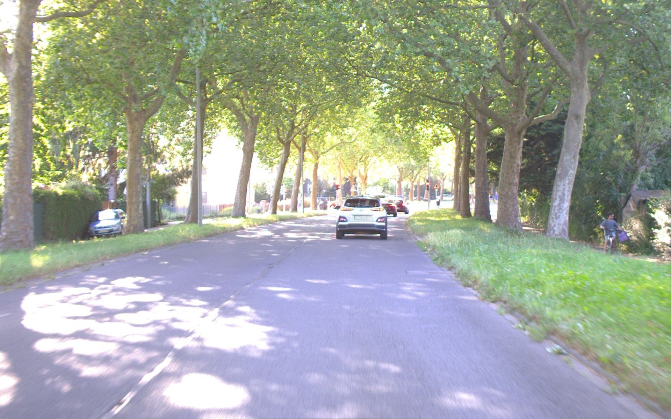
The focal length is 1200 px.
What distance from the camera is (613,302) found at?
14227 millimetres

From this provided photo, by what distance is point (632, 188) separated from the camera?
5359 centimetres

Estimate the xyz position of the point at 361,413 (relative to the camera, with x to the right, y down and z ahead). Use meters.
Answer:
(0.19, 1.43, 8.29)

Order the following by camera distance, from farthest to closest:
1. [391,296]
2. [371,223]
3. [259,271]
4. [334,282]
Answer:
[371,223], [259,271], [334,282], [391,296]

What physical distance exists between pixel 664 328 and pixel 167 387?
216 inches

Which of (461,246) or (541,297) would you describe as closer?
(541,297)

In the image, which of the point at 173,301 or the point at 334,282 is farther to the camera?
the point at 334,282

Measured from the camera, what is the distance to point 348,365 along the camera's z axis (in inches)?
419

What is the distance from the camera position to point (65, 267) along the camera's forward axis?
74.0 ft

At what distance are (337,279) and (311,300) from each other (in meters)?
4.67

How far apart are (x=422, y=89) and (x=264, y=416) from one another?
52.9 metres

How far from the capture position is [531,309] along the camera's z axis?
1517 cm

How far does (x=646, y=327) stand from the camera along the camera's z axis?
40.4 ft

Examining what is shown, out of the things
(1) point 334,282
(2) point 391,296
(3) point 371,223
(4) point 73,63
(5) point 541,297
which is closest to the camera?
(5) point 541,297

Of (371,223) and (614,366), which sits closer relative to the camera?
(614,366)

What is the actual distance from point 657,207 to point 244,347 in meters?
36.1

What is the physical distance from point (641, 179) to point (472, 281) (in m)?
32.5

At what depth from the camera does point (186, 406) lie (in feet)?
28.2

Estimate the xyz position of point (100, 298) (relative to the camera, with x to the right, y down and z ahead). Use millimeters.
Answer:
(-3386, 1337, 17389)

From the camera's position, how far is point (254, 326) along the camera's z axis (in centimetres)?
1375

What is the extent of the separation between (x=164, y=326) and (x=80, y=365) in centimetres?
329

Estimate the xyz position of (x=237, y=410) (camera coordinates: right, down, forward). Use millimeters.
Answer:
(-674, 1430, 8396)

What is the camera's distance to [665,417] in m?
8.35
